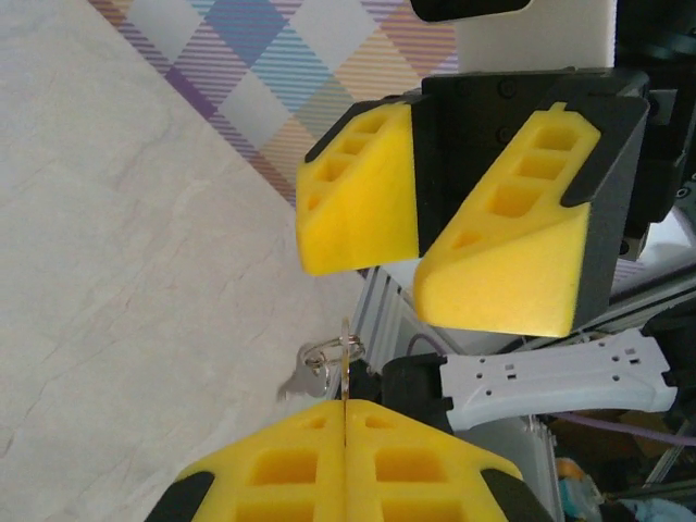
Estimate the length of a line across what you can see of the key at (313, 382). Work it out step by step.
Real span ≈ 4.9 cm
Edges: (293, 371), (327, 389)
Span in the image = √((327 - 293)² + (389 - 371)²) = 38 px
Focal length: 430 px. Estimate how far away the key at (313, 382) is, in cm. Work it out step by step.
Depth = focal length × real span / span in the image = 430 × 4.9 / 38 = 55.4 cm
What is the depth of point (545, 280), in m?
0.09
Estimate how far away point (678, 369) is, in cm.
35.7
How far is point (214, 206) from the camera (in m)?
0.54
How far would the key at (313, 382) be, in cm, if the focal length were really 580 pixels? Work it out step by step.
Depth = focal length × real span / span in the image = 580 × 4.9 / 38 = 74.8 cm
